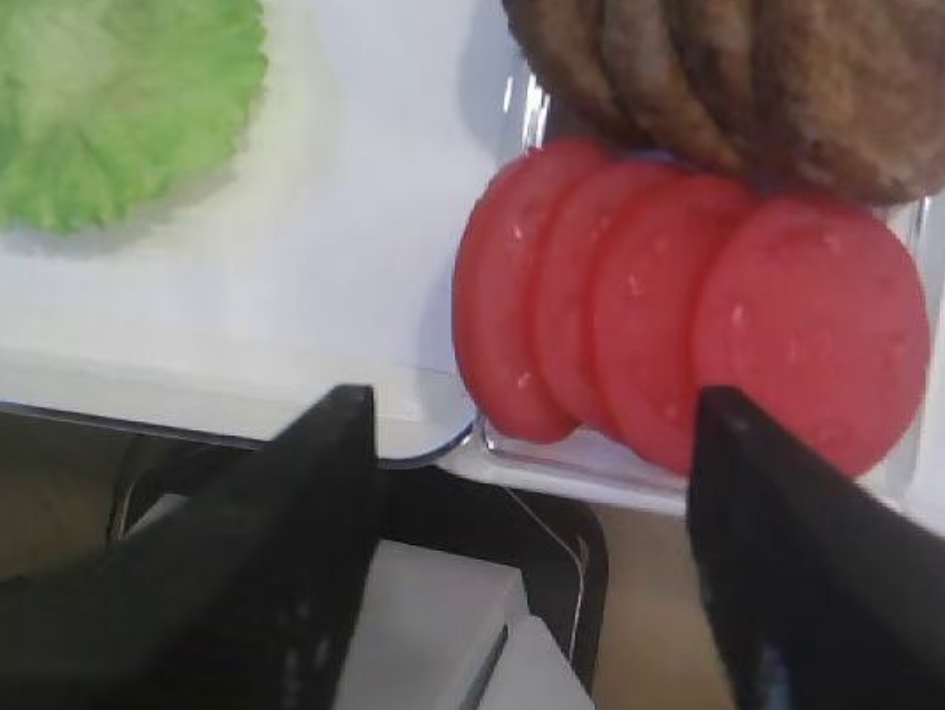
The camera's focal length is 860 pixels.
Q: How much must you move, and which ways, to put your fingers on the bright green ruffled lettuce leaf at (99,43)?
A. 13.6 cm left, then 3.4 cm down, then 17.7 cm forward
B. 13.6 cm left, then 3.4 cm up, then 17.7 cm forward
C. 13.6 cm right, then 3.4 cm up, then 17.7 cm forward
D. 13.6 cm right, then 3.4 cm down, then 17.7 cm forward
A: B.
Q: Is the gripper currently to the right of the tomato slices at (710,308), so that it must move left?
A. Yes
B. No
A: B.
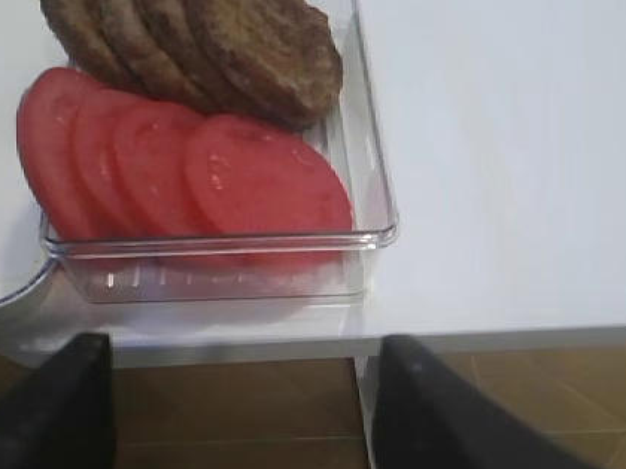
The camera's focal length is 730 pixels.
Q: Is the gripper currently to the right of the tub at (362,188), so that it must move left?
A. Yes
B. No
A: B.
